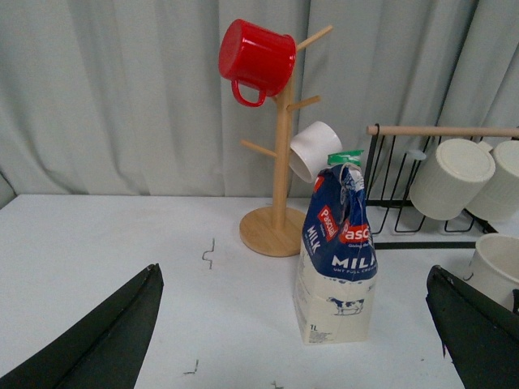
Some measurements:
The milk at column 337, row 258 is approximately 3.2 inches in width.
